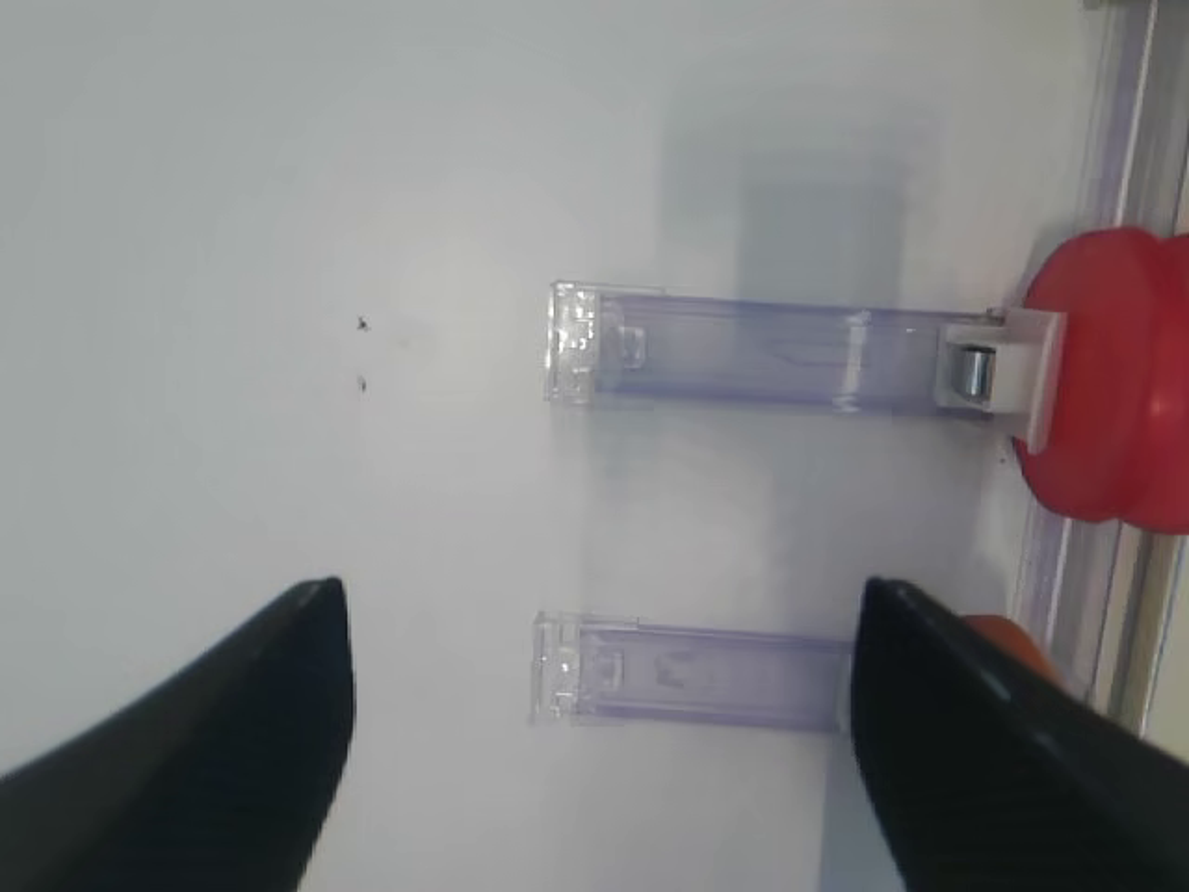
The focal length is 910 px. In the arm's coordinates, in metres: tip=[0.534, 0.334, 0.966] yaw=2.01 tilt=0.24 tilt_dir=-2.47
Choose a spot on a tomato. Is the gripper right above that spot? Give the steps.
Tomato: pixel (1115, 411)
Spot straight below the gripper: (624, 407)
Gap right in the picture ≈ 0.123 m
Gap up in the picture ≈ 0.010 m
Picture right, in the arm's axes = (cos(yaw), sin(yaw)) = (cos(2.01), sin(2.01)) = (-0.425, 0.905)
Picture up, in the arm's axes = (-sin(yaw), cos(yaw)) = (-0.905, -0.425)
Move = gap right * picture right + gap up * picture up = 0.123 * (-0.425, 0.905) + 0.010 * (-0.905, -0.425) = (-0.061, 0.107) m
Goal = tip + move = (0.534, 0.334) + (-0.061, 0.107) = (0.473, 0.441) m
Distance to move = sqrt((-0.061)^2 + 0.107^2) = 0.123 m
Lined up (within 0.02 m)? 0.123 >= 0.02, so no
